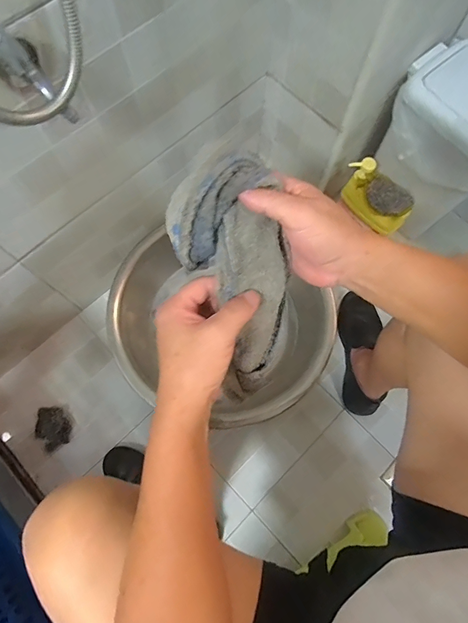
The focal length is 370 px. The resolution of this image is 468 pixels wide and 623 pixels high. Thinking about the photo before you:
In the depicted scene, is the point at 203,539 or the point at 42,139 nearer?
the point at 203,539

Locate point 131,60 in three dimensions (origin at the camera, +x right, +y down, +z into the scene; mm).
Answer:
(-141, -346, 510)

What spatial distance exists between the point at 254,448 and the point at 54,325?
0.538 m

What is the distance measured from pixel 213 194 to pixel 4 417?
0.765 m

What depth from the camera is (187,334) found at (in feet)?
1.038

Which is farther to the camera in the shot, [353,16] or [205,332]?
[353,16]

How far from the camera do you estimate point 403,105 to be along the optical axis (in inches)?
28.48

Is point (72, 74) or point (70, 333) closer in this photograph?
point (72, 74)

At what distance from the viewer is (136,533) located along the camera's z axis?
11.39 inches

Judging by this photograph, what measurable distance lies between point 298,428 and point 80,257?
0.606 meters

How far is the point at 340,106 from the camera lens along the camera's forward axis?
65.7cm

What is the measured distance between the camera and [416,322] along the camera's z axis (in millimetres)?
344

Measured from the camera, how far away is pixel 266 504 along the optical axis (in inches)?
30.90

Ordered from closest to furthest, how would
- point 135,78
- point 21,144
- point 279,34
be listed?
1. point 21,144
2. point 135,78
3. point 279,34

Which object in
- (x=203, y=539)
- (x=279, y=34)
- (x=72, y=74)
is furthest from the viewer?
(x=279, y=34)

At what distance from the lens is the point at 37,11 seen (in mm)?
388

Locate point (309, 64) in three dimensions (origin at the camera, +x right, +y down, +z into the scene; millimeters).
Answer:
(132, -432, 648)

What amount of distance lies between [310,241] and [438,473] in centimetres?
31.3

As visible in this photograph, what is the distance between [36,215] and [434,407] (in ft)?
2.033

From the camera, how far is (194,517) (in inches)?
11.87

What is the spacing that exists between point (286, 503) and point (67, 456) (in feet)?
1.566

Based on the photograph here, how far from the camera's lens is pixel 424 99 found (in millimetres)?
677

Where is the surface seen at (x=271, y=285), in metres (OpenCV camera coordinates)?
(0.037, -0.025, 0.363)
